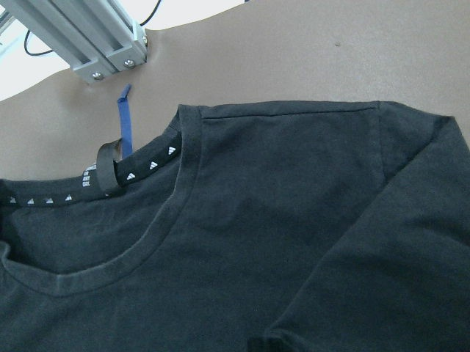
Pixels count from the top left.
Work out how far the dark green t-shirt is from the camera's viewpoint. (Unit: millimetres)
224
